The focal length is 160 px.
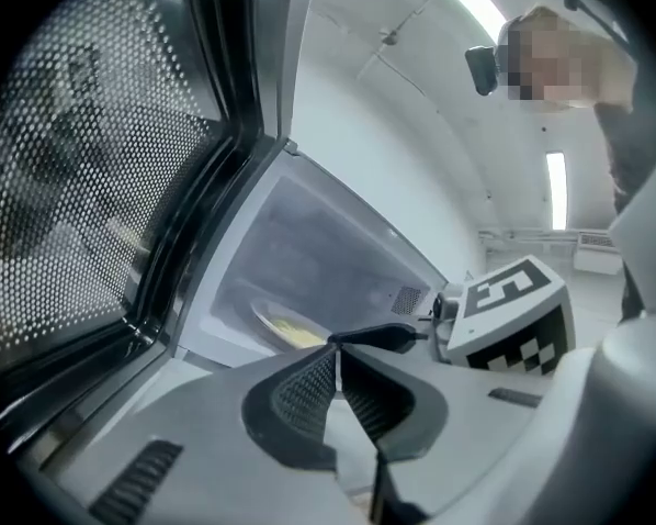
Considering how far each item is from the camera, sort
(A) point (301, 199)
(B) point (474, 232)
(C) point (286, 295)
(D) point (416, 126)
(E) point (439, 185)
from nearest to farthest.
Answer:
1. (A) point (301, 199)
2. (C) point (286, 295)
3. (D) point (416, 126)
4. (E) point (439, 185)
5. (B) point (474, 232)

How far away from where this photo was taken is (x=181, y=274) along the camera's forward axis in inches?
3.66

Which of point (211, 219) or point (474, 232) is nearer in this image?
point (211, 219)

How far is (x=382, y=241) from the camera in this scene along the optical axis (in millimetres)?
204

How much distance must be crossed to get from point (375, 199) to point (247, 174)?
162.7 cm

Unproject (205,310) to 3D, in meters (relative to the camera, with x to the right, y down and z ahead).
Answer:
(-0.122, 0.047, 0.141)

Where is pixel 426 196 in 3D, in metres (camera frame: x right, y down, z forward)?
(1.228, -0.843, 1.826)

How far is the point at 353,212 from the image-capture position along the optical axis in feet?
0.607

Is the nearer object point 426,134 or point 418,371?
point 418,371

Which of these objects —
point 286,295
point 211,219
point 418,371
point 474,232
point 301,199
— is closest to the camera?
point 418,371

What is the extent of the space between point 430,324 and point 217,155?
0.686ft

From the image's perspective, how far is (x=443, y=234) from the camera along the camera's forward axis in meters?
2.015

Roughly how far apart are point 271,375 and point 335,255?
1.302 feet

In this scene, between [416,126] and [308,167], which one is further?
[416,126]

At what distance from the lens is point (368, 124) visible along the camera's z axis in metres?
1.455

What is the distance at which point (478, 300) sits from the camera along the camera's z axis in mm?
77

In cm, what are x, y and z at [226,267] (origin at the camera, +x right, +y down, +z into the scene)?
(-10.0, 0.5, 15.0)

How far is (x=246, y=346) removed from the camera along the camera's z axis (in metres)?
0.156

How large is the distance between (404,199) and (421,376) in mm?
1964

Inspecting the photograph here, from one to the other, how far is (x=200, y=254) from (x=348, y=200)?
152 millimetres

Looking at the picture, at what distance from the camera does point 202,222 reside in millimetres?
95

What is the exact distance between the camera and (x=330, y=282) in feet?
1.527

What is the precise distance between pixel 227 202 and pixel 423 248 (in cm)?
216.2
